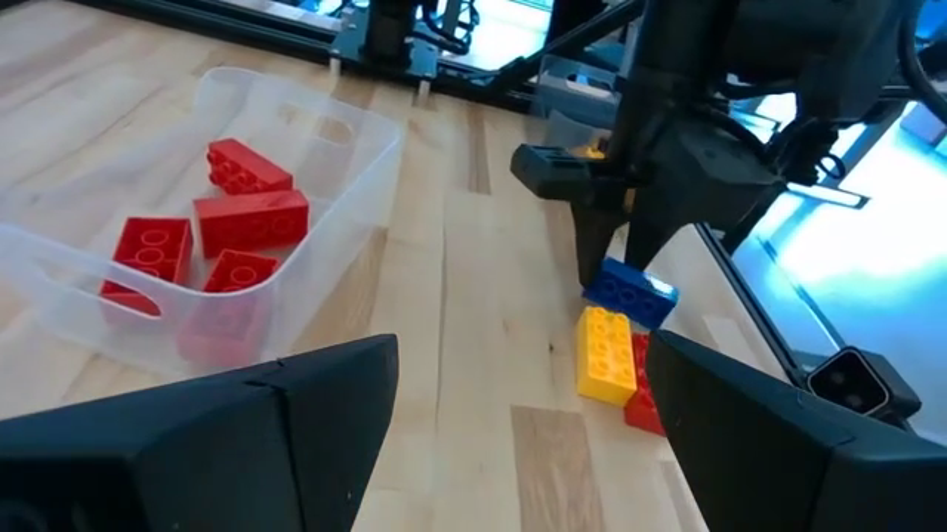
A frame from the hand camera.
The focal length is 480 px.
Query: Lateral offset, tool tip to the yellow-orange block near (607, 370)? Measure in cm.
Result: 6.9 cm to the right.
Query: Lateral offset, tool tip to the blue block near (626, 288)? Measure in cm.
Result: 10.1 cm to the right.
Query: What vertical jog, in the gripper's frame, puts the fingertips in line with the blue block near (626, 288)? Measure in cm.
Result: 8.1 cm down.
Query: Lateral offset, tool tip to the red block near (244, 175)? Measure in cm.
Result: 17.2 cm to the left.
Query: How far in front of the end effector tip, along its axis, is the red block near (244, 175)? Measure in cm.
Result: 23.4 cm.
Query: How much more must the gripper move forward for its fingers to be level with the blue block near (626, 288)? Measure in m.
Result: 0.240 m.
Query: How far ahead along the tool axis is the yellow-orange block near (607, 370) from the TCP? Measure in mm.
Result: 162 mm.
